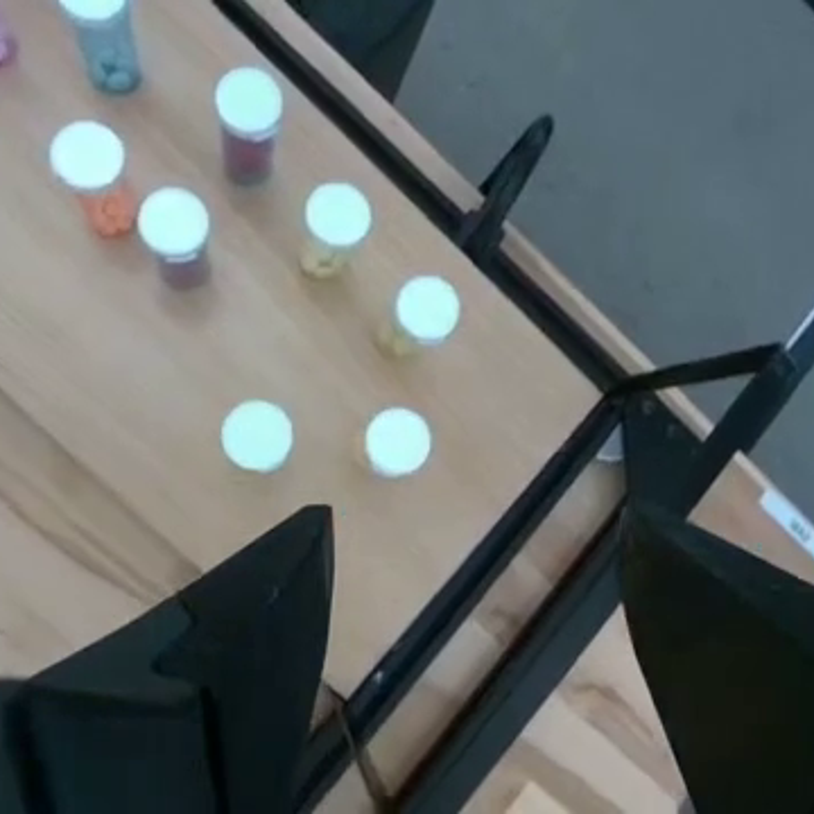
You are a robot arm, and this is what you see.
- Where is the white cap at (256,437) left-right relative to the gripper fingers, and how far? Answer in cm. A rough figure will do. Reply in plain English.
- That's 7 centimetres to the left.
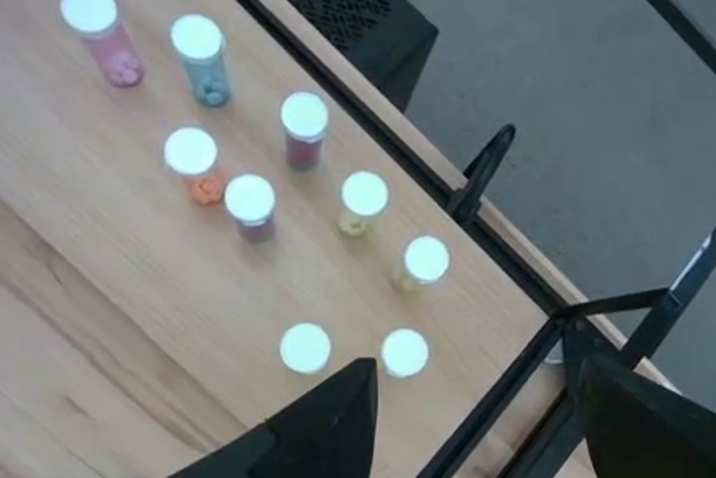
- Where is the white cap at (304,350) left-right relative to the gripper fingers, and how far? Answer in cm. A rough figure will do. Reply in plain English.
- That's 8 centimetres to the left.
